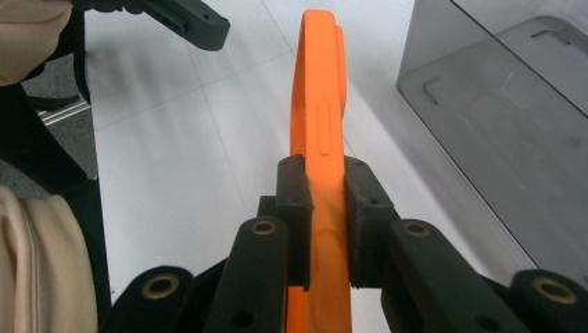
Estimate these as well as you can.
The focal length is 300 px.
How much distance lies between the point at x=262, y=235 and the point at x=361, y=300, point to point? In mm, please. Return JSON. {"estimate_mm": 150}
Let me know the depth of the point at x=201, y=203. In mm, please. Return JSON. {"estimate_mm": 232}
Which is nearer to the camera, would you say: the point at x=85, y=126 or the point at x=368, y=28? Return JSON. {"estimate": "point at x=368, y=28"}
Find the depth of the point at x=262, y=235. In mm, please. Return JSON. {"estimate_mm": 65}
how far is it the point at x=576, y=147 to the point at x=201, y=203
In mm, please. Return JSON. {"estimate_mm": 220}
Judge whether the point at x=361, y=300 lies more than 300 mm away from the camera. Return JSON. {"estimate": false}
